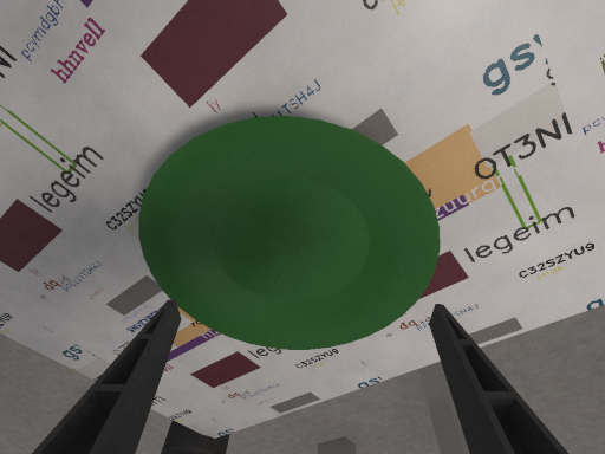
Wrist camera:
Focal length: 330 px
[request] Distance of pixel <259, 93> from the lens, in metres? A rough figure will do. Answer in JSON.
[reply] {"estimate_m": 0.19}
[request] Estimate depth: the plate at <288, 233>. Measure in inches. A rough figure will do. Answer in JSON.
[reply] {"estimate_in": 10}
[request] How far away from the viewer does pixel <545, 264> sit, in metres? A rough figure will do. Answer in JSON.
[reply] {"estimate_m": 0.26}
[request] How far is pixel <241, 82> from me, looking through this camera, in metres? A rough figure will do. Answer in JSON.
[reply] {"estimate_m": 0.19}
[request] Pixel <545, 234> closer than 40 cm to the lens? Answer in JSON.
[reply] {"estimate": true}
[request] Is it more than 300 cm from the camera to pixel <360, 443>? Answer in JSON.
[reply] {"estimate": false}
